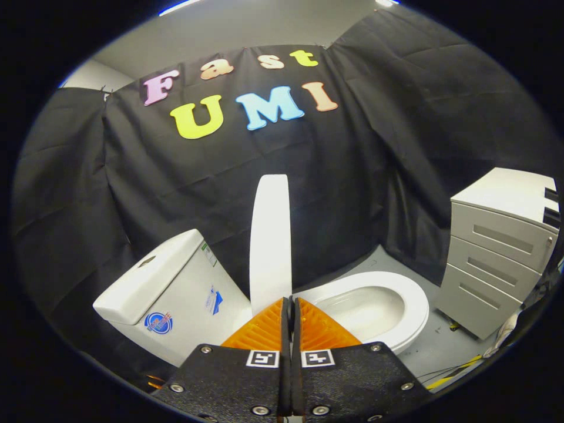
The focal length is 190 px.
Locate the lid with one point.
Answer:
[269,235]

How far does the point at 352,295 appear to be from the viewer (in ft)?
1.543

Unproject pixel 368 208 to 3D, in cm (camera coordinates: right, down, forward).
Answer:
(58.0, -2.9, 120.2)

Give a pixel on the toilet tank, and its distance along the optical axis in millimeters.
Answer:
(171,294), 251 millimeters

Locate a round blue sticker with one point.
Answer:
(158, 322)

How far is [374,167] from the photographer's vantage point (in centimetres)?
115.2

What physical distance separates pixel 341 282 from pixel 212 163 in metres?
0.930

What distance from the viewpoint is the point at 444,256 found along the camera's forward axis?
789 millimetres

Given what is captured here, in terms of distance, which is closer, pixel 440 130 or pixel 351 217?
pixel 440 130

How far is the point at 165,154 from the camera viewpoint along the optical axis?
0.936m

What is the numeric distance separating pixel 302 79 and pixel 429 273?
167.1 centimetres

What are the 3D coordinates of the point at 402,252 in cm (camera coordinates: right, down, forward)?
(78.3, 30.0, 105.2)

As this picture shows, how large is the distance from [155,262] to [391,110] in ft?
4.467

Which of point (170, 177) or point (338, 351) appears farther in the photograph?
point (170, 177)

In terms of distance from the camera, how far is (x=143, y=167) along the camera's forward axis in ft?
2.924

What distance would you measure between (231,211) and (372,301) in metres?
0.839

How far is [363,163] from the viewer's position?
3.838ft

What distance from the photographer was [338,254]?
1.169 metres

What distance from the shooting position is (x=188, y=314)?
257 millimetres

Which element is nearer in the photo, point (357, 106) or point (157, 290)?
point (157, 290)
